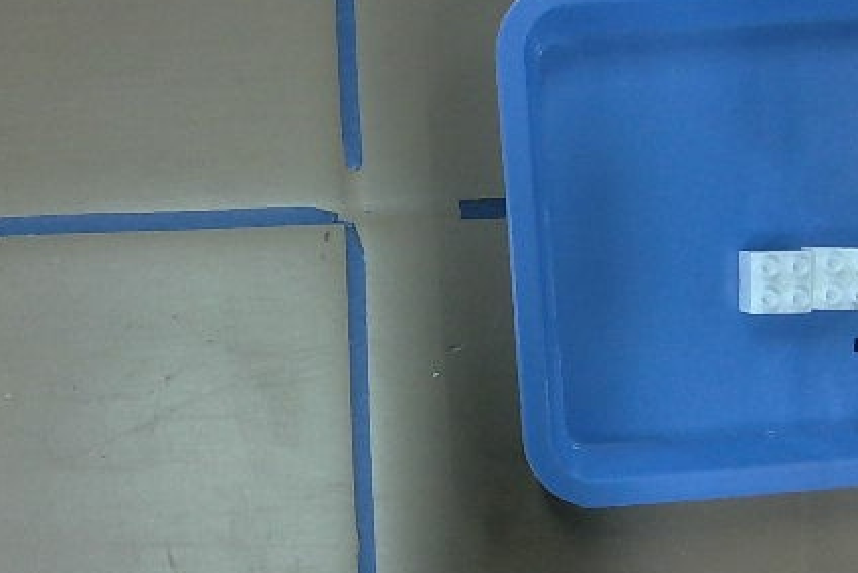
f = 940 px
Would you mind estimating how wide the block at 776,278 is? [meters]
Approximately 0.037 meters.
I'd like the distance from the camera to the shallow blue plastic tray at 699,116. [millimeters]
Approximately 499 millimeters.
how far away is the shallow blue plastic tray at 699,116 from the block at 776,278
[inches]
Approximately 3.7 inches.
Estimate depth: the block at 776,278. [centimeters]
Approximately 48.5 centimeters.
